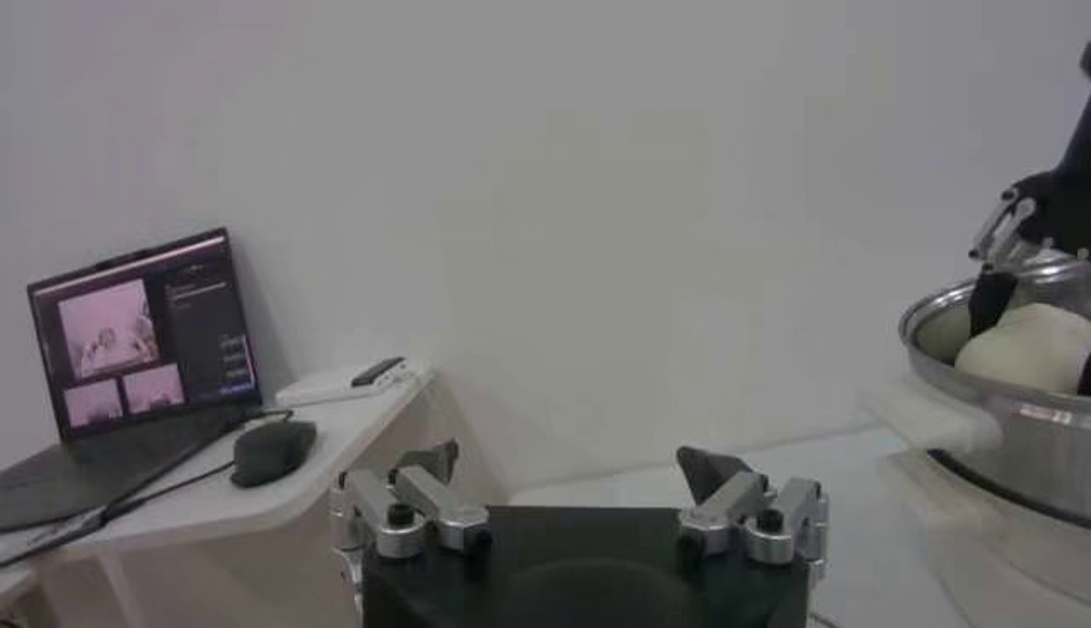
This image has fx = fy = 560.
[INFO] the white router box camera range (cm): 72.9
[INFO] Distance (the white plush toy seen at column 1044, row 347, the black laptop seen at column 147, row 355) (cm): 100.6
